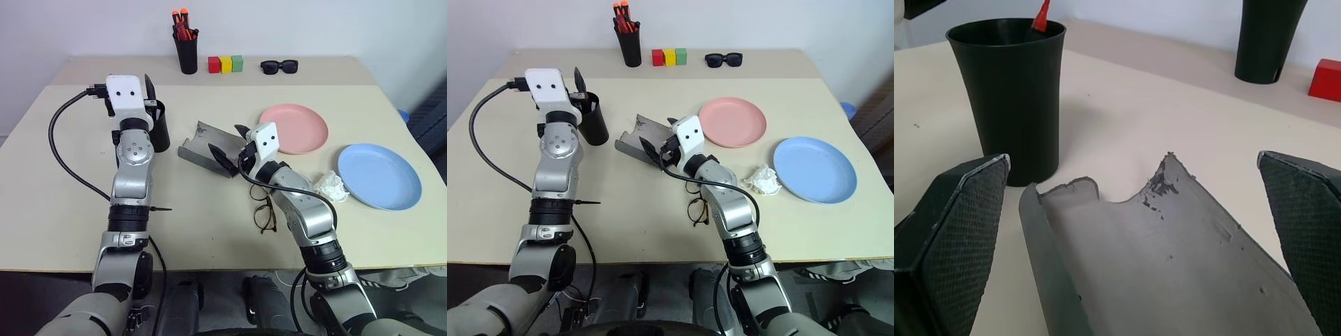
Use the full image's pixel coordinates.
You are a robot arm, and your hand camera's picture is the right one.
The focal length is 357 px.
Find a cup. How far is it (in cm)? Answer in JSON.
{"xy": [1010, 93], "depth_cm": 23.1}
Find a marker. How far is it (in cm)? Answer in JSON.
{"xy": [1040, 15], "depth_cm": 25.7}
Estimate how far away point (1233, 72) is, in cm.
51.0
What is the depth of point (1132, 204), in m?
0.257
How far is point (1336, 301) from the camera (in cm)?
6.8
